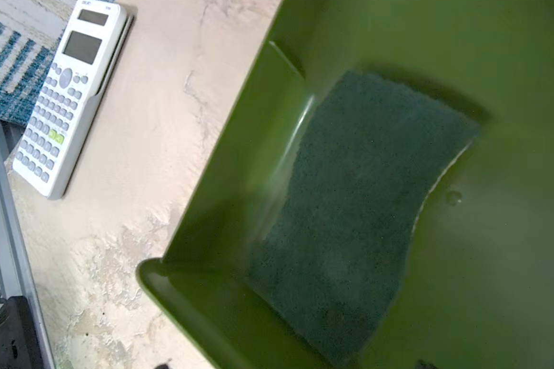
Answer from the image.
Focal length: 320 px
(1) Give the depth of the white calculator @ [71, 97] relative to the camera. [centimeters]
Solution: 28.7 cm
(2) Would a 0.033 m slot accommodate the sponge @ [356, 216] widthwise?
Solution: no
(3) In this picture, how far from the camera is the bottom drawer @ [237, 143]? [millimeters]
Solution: 167 mm
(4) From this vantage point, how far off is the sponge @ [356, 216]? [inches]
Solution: 6.2 in
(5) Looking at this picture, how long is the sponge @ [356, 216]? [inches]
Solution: 4.9 in
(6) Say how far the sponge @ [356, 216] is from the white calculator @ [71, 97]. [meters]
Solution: 0.280 m
